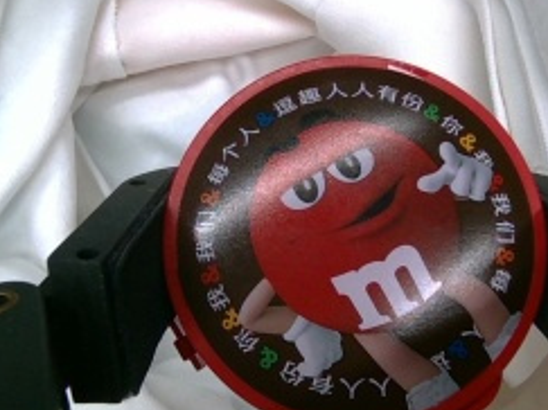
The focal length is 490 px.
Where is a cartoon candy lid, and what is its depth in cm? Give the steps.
Position in the image: (355, 230)
Endpoints: (165, 245), (544, 245)
Size in the image = 544 − 165 = 379 px
Actual size ≈ 6.4 cm
Depth = focal length × actual size ÷ size in the image = 490 × 6.4 ÷ 379 = 8.3 cm
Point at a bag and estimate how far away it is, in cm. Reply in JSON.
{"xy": [82, 39], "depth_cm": 19.7}
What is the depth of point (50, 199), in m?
0.184
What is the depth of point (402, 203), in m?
0.082
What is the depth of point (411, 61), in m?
0.189
